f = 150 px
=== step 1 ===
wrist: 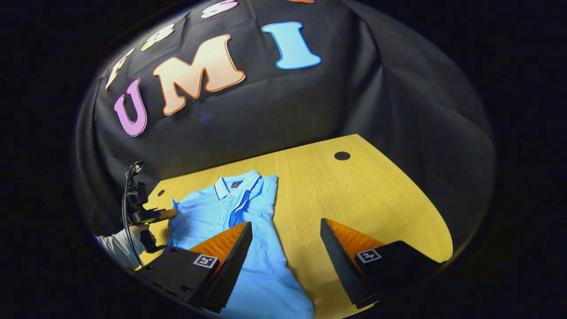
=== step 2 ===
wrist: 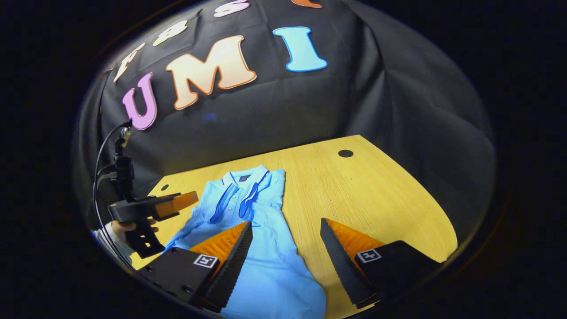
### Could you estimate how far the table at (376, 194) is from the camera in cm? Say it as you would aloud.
Twenty-nine centimetres

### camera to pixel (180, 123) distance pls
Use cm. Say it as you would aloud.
Forty-six centimetres

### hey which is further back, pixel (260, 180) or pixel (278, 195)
Pixel (260, 180)

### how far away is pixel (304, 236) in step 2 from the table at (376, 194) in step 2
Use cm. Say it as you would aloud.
Twenty-one centimetres

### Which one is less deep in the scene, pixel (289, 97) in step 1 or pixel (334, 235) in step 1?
Pixel (334, 235) in step 1

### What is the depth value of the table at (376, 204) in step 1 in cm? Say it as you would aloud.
Twenty-seven centimetres

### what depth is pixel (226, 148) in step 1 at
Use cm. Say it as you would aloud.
Fifty-three centimetres

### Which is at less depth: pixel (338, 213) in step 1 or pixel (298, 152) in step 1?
Pixel (338, 213) in step 1

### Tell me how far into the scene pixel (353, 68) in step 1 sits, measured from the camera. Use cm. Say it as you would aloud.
Forty-one centimetres

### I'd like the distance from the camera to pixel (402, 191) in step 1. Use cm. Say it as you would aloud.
Twenty-six centimetres

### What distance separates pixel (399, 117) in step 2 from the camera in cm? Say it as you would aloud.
Fifty-three centimetres

